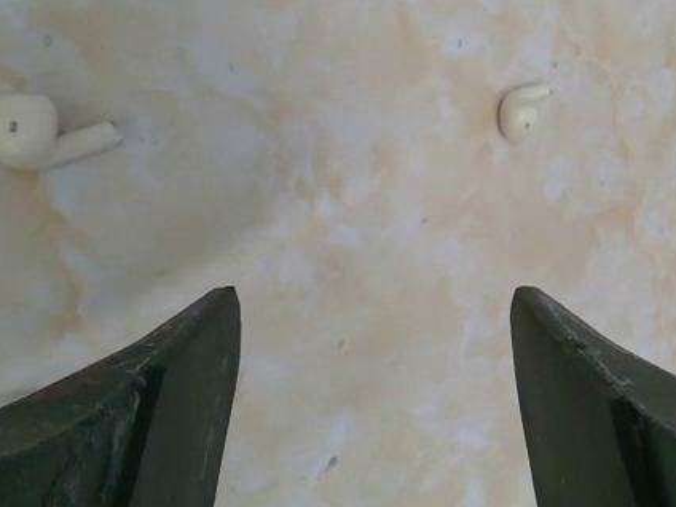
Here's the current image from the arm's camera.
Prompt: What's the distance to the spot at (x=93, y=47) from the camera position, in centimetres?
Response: 18.0 cm

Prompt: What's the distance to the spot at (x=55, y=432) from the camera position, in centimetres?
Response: 7.6 cm

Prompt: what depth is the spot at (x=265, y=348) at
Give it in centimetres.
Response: 22.8 cm

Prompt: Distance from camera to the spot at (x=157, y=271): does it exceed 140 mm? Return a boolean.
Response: true

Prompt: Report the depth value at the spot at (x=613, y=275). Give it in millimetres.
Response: 331 mm

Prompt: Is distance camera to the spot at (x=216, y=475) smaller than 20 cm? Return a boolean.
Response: true

